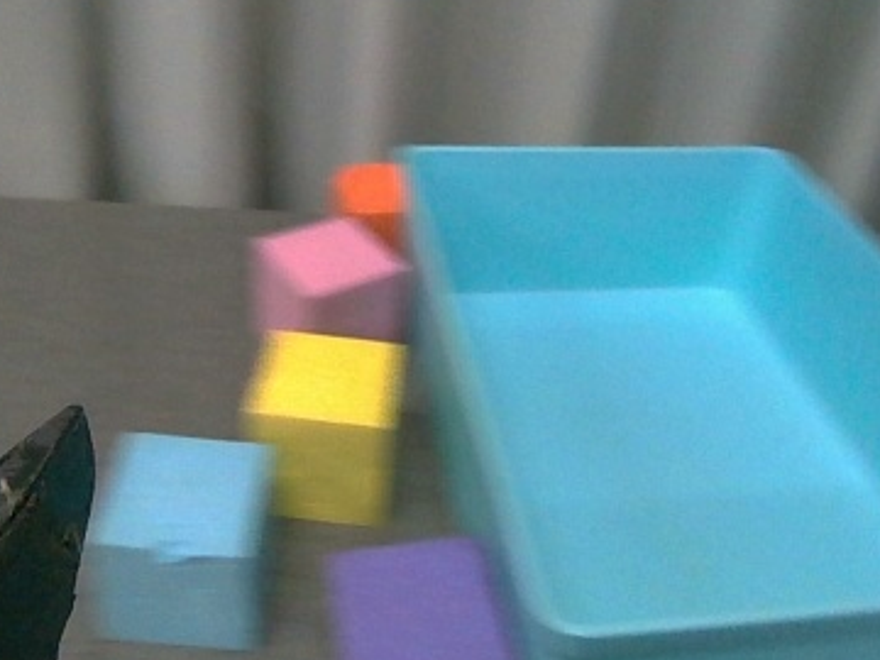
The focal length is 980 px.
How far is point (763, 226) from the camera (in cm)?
59.1
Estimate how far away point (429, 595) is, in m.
0.343
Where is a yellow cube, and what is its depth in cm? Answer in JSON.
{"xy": [321, 399], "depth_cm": 42.1}
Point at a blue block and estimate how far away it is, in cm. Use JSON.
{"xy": [174, 551], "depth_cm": 35.7}
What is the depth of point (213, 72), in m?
0.640
